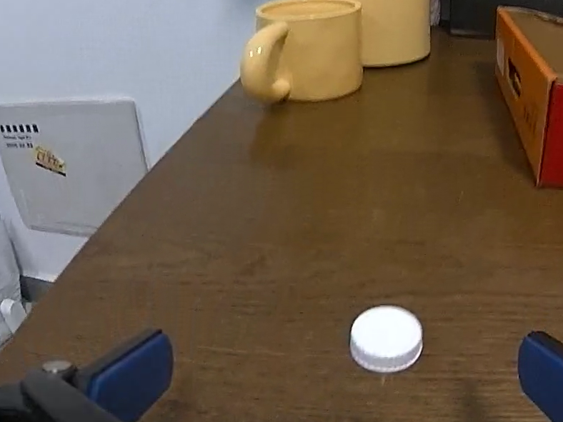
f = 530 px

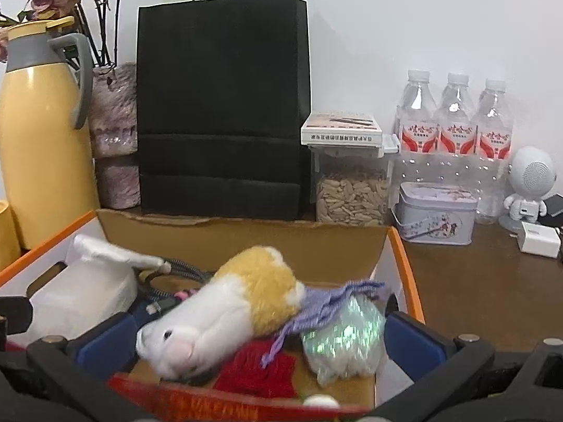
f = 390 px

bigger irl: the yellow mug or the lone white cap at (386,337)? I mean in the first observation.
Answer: yellow mug
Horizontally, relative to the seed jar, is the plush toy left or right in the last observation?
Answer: left
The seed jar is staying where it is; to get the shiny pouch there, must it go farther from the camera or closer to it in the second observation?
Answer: farther
